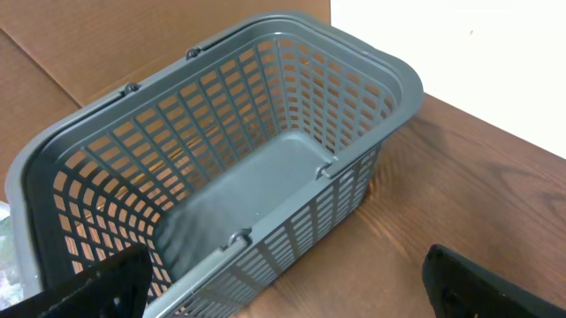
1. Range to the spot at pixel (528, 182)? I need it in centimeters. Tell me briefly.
The z-distance from the camera to the spot at pixel (528, 182) is 51.2 cm.
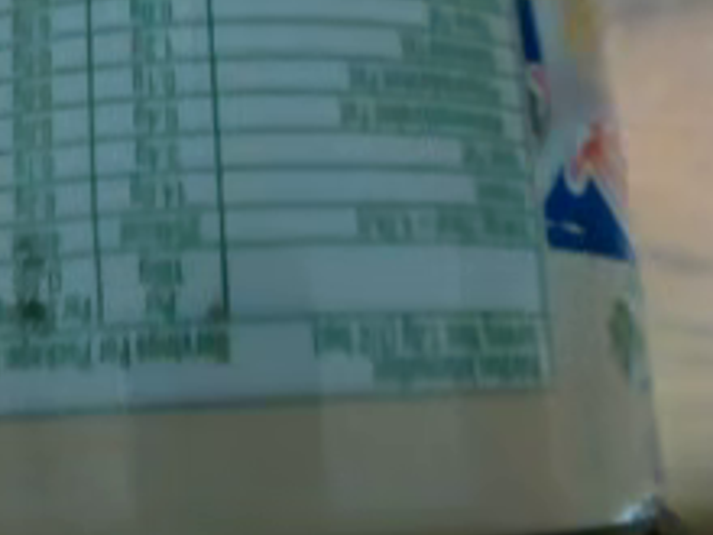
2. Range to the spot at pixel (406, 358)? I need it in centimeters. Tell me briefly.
The z-distance from the camera to the spot at pixel (406, 358) is 6.5 cm.
